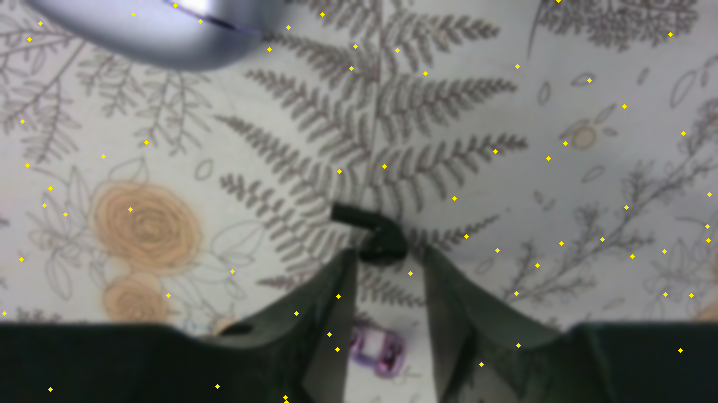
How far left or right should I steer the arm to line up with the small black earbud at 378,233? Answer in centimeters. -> Left: 0.4cm
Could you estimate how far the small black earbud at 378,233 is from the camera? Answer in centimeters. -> 14.2cm
